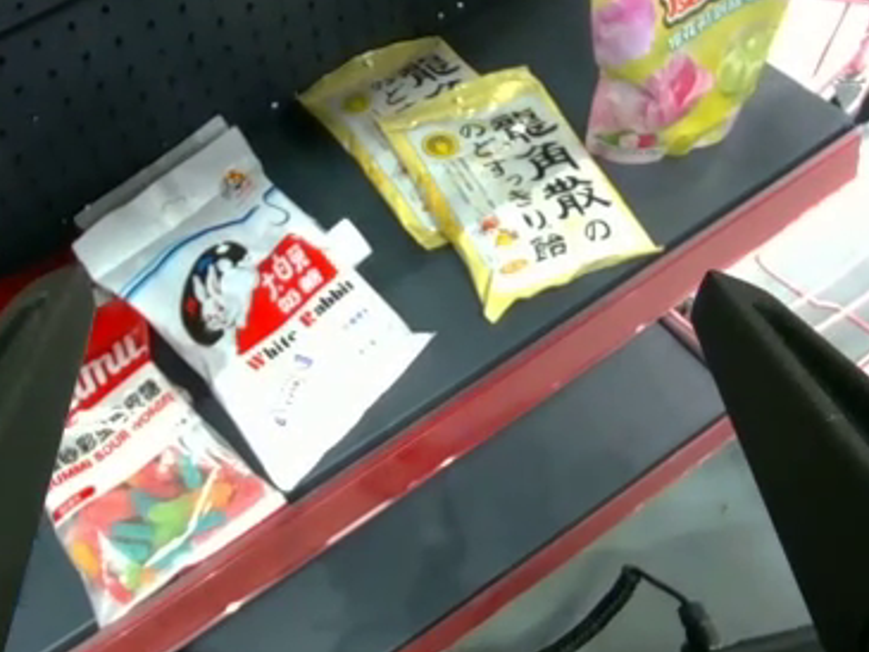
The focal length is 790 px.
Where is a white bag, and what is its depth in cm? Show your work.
Pixel: (205, 248)
Opposite edges: (143, 183), (359, 418)
Span in pixels = sqrt((359 - 143)^2 + (418 - 183)^2) = 319 px
Actual span: about 22.0 cm
Distance from the camera = focal length * actual span / span in pixels = 790 * 22.0 / 319 = 54.5 cm
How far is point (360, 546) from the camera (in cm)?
87.7
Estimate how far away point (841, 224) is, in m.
1.081
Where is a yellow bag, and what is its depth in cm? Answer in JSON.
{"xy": [539, 222], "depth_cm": 54.4}
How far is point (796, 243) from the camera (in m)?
1.071
